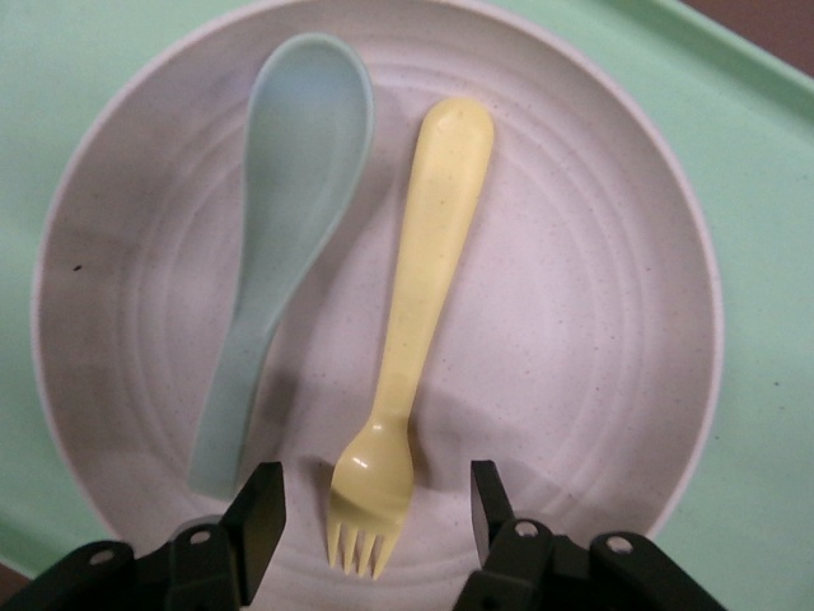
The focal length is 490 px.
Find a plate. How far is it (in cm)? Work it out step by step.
Pixel: (572, 372)
Edge pixels: (33, 304), (720, 304)
Apparent span = 720 − 33 = 687 px
True span ≈ 21.5 cm
Distance = focal length × true span ÷ apparent span = 490 × 21.5 ÷ 687 = 15.3 cm
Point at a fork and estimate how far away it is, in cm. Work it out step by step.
Pixel: (372, 484)
Edge pixels: (356, 550), (468, 100)
Apparent span = √((468 − 356)² + (550 − 100)²) = 464 px
True span ≈ 14.8 cm
Distance = focal length × true span ÷ apparent span = 490 × 14.8 ÷ 464 = 15.6 cm
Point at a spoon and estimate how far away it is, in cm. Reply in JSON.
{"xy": [309, 124], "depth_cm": 14.2}
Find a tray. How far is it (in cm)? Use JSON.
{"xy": [733, 111], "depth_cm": 15.0}
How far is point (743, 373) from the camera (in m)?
0.160
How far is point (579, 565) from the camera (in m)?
0.108
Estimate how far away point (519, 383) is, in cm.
16.4
